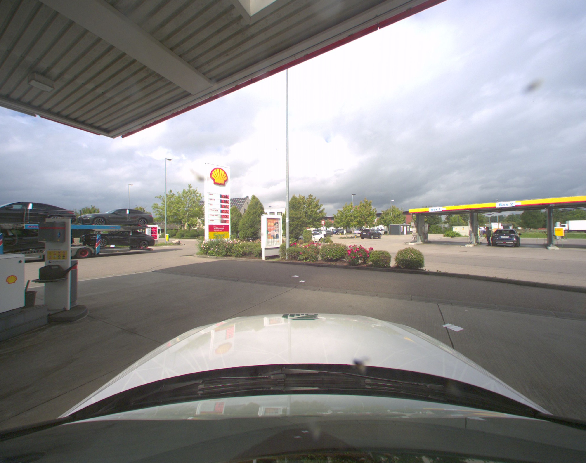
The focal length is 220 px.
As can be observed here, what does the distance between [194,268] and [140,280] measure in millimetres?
2540

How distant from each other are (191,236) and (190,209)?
9.98 meters

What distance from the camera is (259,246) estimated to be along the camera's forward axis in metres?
14.5

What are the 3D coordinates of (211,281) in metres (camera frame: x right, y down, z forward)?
(-2.83, 1.69, 7.29)

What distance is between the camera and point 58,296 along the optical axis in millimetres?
4190

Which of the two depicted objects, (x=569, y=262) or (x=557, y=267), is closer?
(x=557, y=267)

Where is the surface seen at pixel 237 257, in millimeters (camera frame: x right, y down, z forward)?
(-3716, 1680, 13623)

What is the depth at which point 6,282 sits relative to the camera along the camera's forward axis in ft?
10.6

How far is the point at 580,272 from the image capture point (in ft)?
27.9

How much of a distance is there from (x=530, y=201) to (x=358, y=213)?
2612cm

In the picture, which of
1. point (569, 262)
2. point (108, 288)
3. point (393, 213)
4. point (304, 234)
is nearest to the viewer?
point (108, 288)

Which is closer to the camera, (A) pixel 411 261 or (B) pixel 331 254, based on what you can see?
(A) pixel 411 261

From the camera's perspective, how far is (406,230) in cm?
5040

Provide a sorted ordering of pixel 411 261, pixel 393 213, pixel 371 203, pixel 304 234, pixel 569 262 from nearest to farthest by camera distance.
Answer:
pixel 411 261 → pixel 569 262 → pixel 304 234 → pixel 371 203 → pixel 393 213

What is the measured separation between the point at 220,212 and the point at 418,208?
65.3ft

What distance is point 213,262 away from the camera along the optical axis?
12.4 m

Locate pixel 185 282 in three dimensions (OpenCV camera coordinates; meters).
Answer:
(-3.63, 1.70, 7.16)

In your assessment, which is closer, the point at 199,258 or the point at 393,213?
the point at 199,258

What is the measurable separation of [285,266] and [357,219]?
30944 mm

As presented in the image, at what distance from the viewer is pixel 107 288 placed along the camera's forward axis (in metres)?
6.53

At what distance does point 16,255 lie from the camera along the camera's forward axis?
3387 millimetres

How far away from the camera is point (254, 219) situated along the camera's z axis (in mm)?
32444

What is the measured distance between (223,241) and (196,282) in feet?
27.9
